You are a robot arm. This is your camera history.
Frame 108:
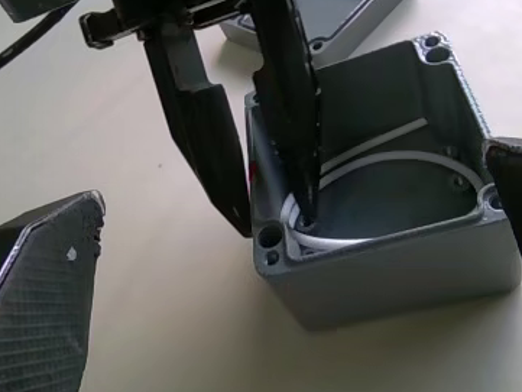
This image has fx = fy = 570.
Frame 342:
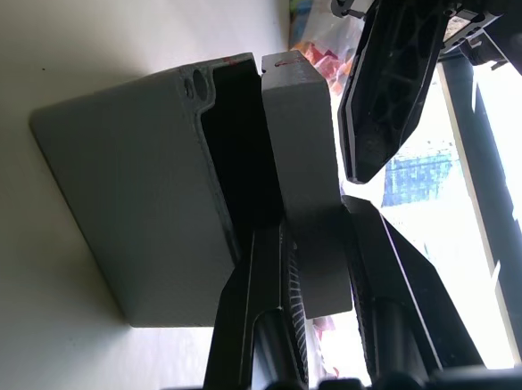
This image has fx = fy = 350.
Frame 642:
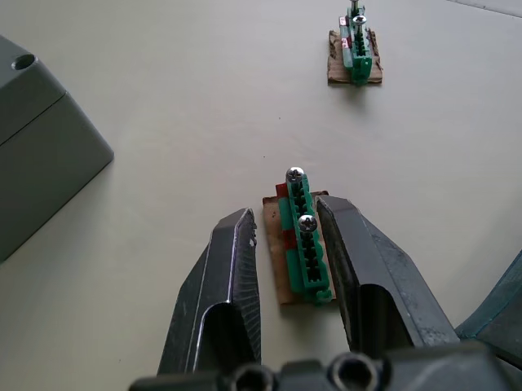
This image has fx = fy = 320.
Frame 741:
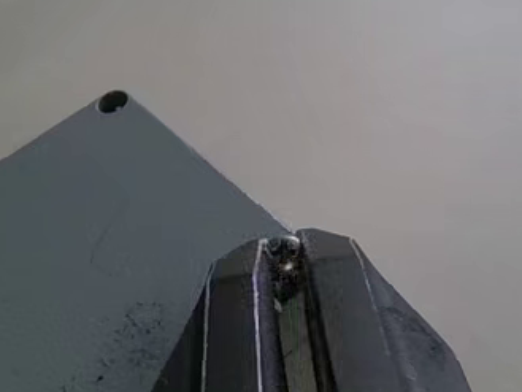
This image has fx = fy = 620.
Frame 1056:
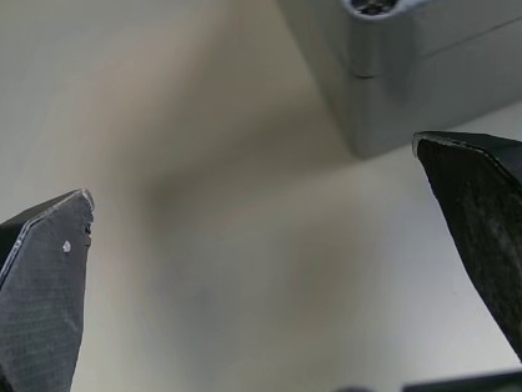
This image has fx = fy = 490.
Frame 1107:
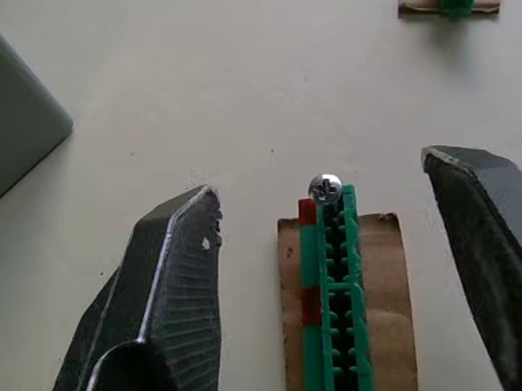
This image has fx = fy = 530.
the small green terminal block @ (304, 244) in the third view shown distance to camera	10.7 centimeters.
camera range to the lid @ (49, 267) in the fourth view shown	11.2 centimeters.
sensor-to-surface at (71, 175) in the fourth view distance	12.7 centimeters.
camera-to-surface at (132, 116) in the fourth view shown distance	13.8 centimeters.
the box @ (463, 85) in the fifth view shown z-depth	10.3 centimeters.
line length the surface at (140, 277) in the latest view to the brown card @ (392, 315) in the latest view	5.5 centimeters.
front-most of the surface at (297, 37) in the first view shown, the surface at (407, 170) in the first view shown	The surface at (297, 37) in the first view shown.
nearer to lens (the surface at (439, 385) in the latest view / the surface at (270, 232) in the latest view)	The surface at (439, 385) in the latest view.
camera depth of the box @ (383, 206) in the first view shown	21.2 centimeters.
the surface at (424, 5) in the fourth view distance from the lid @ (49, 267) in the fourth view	17.6 centimeters.
